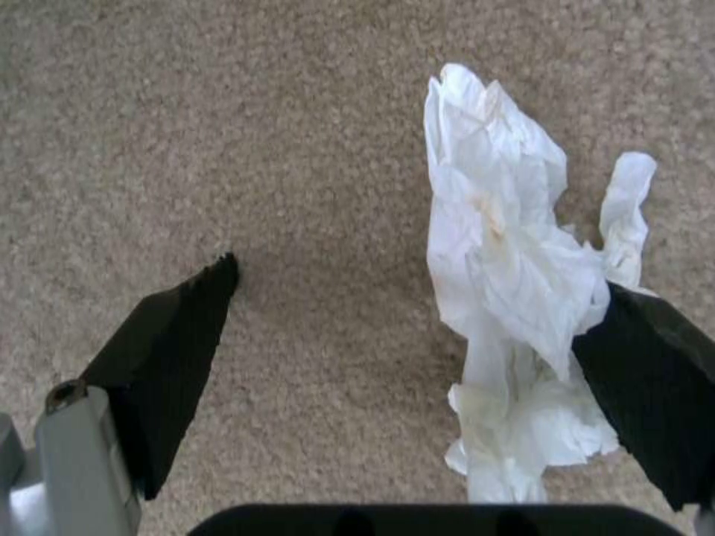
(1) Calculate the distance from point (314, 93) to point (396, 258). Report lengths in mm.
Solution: Approximately 49 millimetres.
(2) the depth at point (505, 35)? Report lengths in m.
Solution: 0.115 metres.
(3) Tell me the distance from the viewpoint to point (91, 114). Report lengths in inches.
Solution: I'd say 4.8 inches.
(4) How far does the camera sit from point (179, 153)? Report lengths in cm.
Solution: Close to 12.2 centimetres.
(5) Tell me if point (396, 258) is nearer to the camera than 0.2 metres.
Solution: yes
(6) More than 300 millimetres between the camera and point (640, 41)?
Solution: no
